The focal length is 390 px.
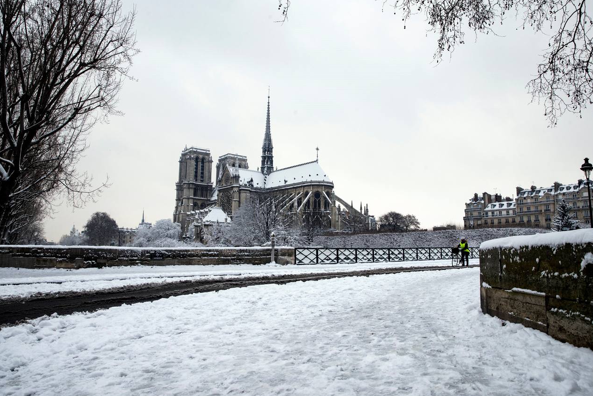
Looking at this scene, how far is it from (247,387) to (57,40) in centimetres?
1570

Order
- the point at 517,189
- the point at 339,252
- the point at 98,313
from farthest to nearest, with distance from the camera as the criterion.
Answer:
the point at 517,189, the point at 339,252, the point at 98,313

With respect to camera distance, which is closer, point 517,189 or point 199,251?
point 199,251

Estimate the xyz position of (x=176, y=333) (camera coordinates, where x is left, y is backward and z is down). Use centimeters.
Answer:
(165, -541, 186)

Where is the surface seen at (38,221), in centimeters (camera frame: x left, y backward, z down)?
(3239, -4907, 300)

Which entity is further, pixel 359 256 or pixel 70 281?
pixel 359 256

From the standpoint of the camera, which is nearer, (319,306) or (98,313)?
(98,313)

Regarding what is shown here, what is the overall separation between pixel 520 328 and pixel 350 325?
2251mm

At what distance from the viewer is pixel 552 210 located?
73255mm

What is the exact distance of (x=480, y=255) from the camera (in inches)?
284

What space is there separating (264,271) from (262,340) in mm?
11029

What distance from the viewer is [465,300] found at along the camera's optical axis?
8352 mm

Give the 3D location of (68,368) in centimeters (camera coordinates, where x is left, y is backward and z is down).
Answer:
(234, -403, 174)

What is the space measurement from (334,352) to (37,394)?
290 centimetres

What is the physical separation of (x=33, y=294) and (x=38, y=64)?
10.4 m

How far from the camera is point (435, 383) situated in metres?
3.56

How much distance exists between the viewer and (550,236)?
459 cm

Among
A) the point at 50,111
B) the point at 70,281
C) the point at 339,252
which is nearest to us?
the point at 70,281

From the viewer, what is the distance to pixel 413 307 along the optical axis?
303 inches

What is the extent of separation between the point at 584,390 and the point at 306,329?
3.33 metres

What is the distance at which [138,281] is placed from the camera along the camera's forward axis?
11.8m

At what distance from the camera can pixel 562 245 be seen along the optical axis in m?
4.30

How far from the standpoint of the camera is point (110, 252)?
15.8 meters
